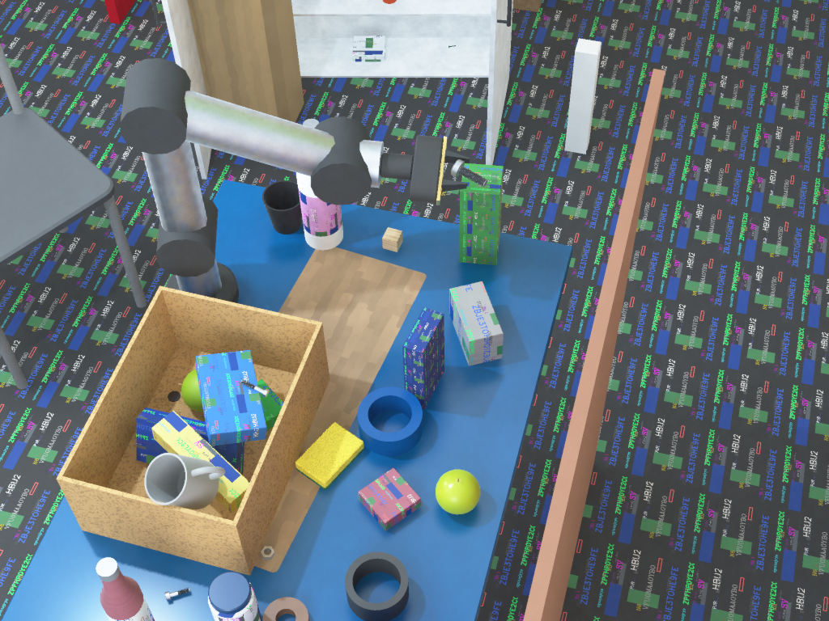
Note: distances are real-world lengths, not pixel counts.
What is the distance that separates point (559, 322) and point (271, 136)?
4.773ft

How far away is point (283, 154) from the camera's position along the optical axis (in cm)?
204.9

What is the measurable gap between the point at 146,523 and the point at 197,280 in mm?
491

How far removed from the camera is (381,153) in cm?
212.3

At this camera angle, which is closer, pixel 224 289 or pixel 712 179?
pixel 224 289

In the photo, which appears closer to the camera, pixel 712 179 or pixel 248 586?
pixel 248 586

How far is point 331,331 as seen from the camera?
2.305 m

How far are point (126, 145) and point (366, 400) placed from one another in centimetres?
189.7

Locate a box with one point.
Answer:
(424, 355)

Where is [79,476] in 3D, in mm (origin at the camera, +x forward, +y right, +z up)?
(1995, -538, -267)

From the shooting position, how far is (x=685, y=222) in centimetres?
351.2

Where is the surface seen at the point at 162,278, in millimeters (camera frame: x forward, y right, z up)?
(3428, -697, 88)

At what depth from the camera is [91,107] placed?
3856 mm

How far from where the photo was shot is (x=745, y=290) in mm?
3359

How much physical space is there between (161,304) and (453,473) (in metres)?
0.593

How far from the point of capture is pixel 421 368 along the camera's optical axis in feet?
6.884

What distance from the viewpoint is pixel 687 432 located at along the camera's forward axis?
308.9cm

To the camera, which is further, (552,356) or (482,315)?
(552,356)
